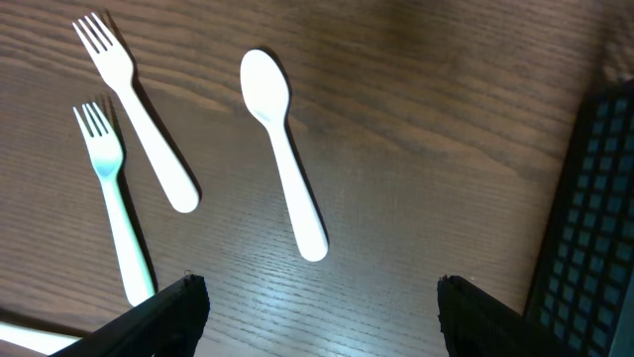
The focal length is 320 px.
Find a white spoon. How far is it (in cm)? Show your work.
Position in the image: (264, 87)
Opposite edges: (251, 50), (321, 258)
Apparent size = √((321 - 251)² + (258 - 50)²) = 219 px
True size ≈ 16.2 cm
Distance from the camera = focal length · true size / apparent size = 320 · 16.2 / 219 = 23.7 cm
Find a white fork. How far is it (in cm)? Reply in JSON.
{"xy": [106, 51], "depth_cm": 24.2}
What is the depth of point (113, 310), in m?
0.258
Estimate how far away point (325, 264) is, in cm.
25.0
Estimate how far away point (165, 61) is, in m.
0.245
